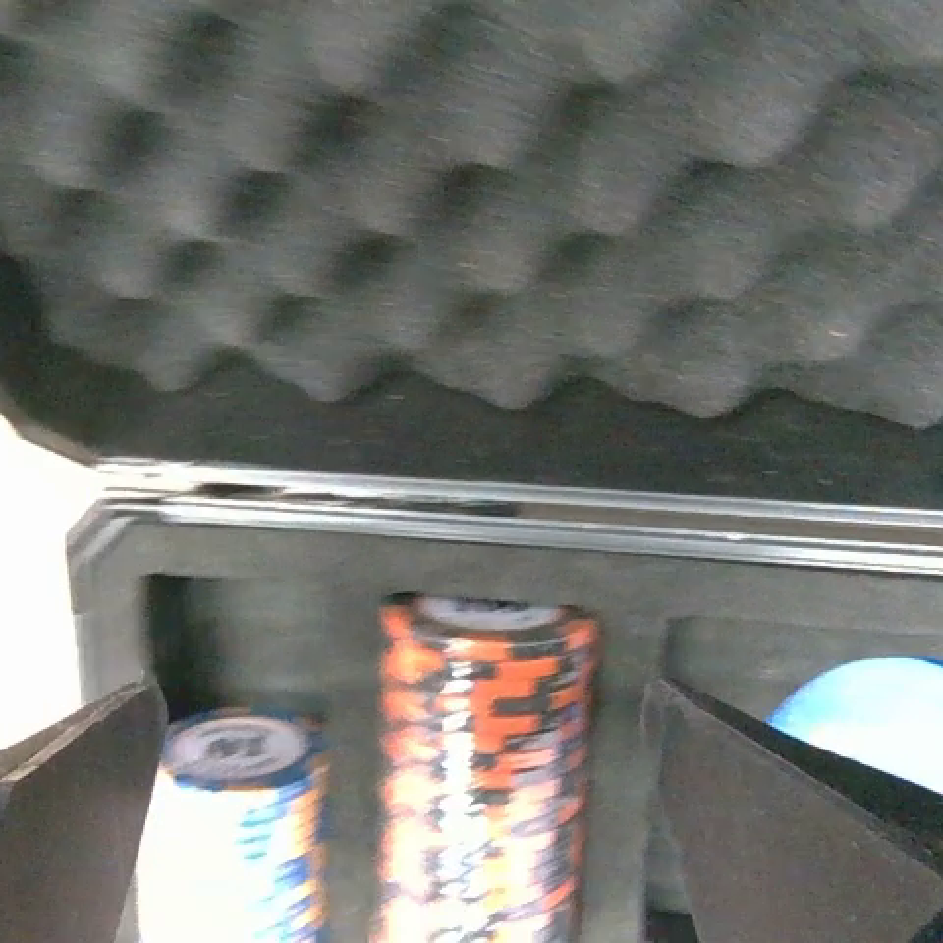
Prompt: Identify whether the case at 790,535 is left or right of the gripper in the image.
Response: right

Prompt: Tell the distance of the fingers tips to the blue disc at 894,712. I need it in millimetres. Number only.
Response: 96

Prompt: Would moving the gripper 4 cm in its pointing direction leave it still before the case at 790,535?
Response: No.

